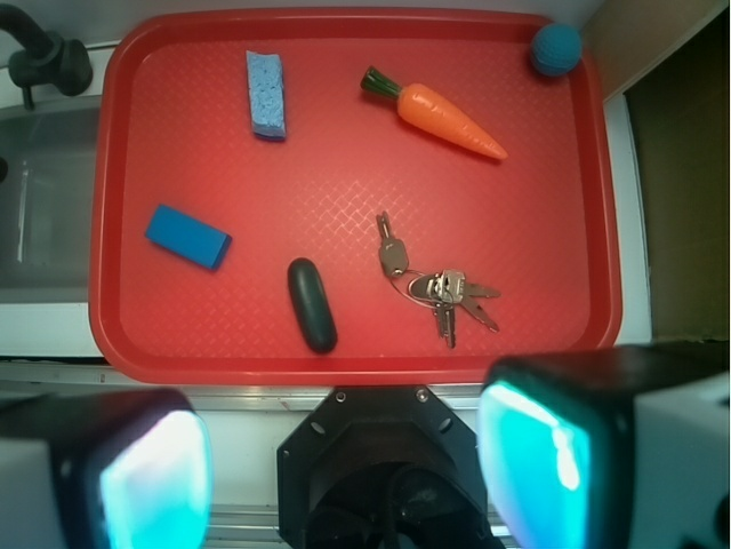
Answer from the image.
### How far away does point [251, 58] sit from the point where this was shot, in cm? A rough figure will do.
around 30 cm

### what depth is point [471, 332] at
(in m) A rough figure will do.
around 0.29 m

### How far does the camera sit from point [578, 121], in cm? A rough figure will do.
around 30 cm

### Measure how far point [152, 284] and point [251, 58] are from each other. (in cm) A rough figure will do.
around 20 cm

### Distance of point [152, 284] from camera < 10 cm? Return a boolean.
false

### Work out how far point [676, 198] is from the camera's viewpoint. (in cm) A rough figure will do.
around 27 cm

